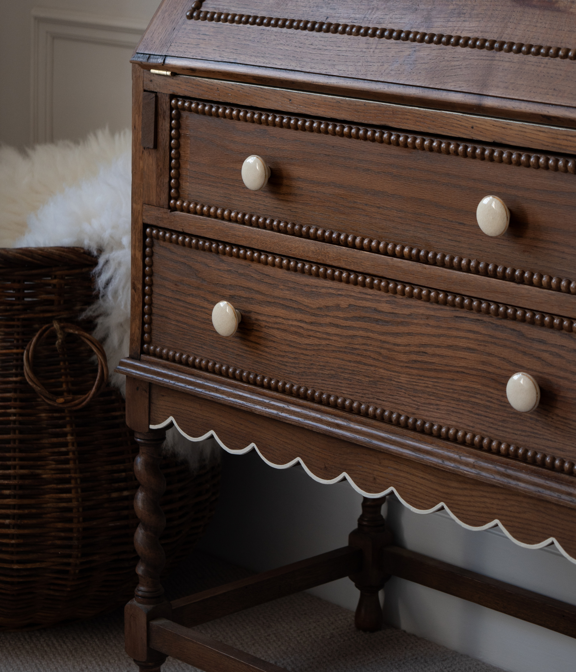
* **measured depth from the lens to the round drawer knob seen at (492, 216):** 4 feet
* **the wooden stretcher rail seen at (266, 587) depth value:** 6 feet
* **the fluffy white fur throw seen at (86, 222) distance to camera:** 6 feet
